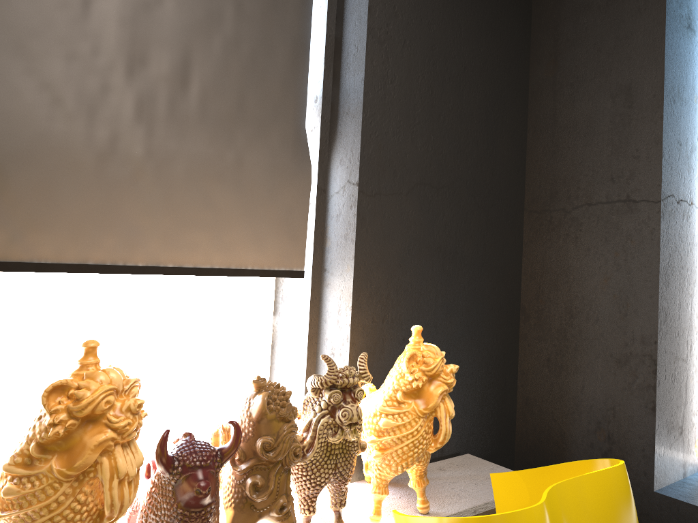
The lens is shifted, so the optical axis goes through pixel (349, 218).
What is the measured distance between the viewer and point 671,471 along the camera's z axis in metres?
2.60

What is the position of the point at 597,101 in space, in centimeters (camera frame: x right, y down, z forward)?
(117, -55, 283)

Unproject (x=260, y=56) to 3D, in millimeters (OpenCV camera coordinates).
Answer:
(-349, -638, 2386)

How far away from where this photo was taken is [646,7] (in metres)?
2.68

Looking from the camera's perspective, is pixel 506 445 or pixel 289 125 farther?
pixel 506 445

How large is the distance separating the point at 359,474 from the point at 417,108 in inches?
60.4

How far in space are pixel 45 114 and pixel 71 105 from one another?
87mm

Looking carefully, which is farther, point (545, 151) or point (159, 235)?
point (545, 151)

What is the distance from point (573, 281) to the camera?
285cm

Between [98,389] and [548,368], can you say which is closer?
[98,389]

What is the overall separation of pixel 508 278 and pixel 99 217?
1.93m

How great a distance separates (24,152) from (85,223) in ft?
0.92

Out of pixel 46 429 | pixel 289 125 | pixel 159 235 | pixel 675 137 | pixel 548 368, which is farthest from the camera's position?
pixel 548 368

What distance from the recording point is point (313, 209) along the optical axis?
8.35 ft

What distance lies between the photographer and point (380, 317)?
97.3 inches

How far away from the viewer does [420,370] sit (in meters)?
1.96

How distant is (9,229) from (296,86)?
3.93 feet

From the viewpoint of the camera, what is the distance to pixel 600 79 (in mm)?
2823

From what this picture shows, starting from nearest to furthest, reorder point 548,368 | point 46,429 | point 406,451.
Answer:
1. point 46,429
2. point 406,451
3. point 548,368

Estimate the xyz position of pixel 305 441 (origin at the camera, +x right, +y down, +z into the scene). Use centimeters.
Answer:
(-13, 67, 181)

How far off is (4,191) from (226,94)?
841 millimetres

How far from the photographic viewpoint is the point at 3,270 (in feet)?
5.96

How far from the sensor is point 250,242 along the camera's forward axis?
7.69ft
